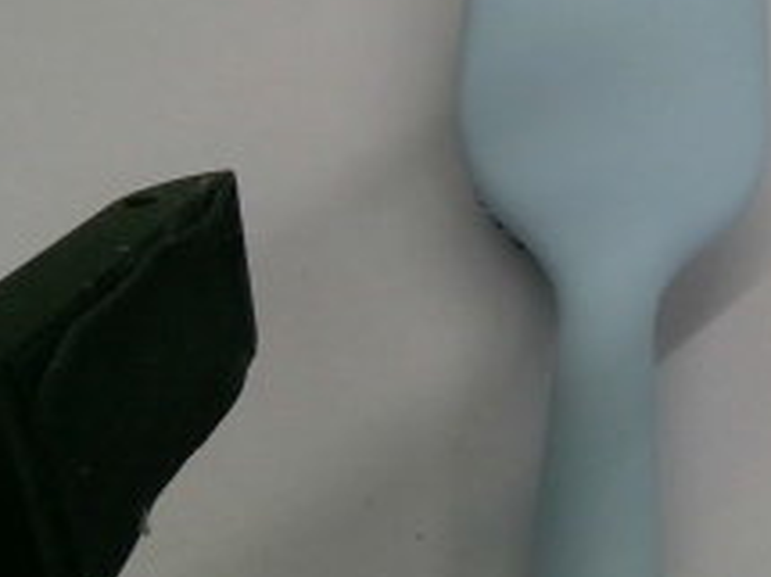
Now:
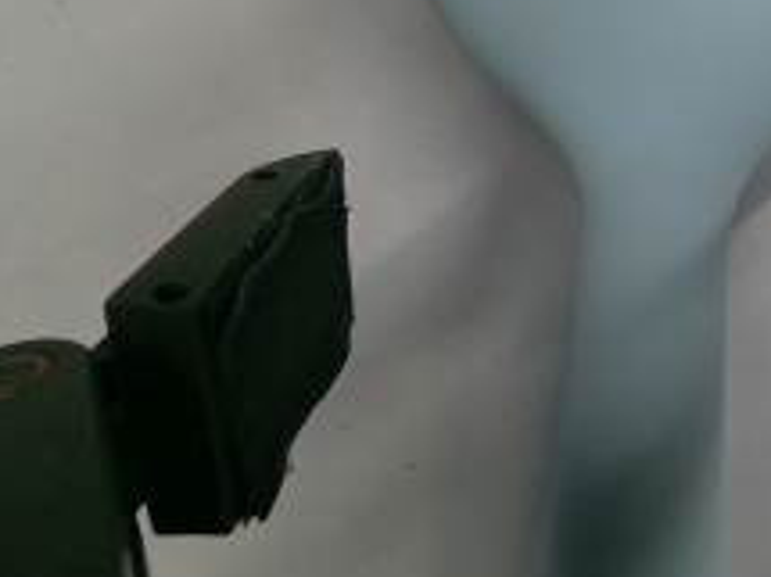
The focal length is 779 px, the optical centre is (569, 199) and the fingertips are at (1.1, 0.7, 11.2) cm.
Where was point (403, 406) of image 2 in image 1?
[416, 491]
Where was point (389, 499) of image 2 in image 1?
[392, 571]
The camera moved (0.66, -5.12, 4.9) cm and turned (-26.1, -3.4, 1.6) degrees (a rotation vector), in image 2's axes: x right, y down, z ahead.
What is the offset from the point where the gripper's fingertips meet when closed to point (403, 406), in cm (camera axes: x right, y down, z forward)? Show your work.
Match in image 1: (416, 491)
Lens distortion: small
Corrected for the turn = (416, 491) rotated by (26.1, 3.4, -1.6) degrees = (475, 126)
Disparity in y = 126 − 406 = -280 px
Pixels from centre = 126 − 199 = -73 px
Depth = (focal length × move down − pixels from centre × move ahead) ÷ disparity = (779 × (-5.12) − (-73) × 4.9) ÷ (-280) = (-3988.48 − (-357.7)) ÷ (-280) = -3630.78 ÷ (-280) = 13.0 cm
Right of the camera = (x − centre x) × depth ÷ focal length = (403 − 569) × 13.0 ÷ 779 = -2.8 cm
Down from the camera = (y − centre y) × depth ÷ focal length = (406 − 199) × 13.0 ÷ 779 = 3.5 cm
From the fingertips = (right, down, depth) − fingertips = (-2.8, 3.5, 13.0) − (1.1, 0.7, 11.2) = (-3.9, 2.8, 1.8) cm
Is that point where the fingertips would close? no
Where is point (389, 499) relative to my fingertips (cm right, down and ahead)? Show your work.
Match in image 1: (392, 571)
Lens distortion: small
Corrected for the turn = (392, 571) rotated by (26.1, 3.4, -1.6) degrees = (460, 193)
Disparity in y = 193 − 499 = -306 px
Pixels from centre = 193 − 199 = -6 px
Depth = (focal length × move down − pixels from centre × move ahead) ÷ disparity = (779 × (-5.12) − (-6) × 4.9) ÷ (-306) = (-3988.48 − (-29.4)) ÷ (-306) = -3959.08 ÷ (-306) = 12.9 cm
Right of the camera = (x − centre x) × depth ÷ focal length = (389 − 569) × 12.9 ÷ 779 = -3.0 cm
Down from the camera = (y − centre y) × depth ÷ focal length = (499 − 199) × 12.9 ÷ 779 = 5.0 cm
From the fingertips = (right, down, depth) − fingertips = (-3.0, 5.0, 12.9) − (1.1, 0.7, 11.2) = (-4.1, 4.3, 1.7) cm
Is that point where the fingertips would close? no
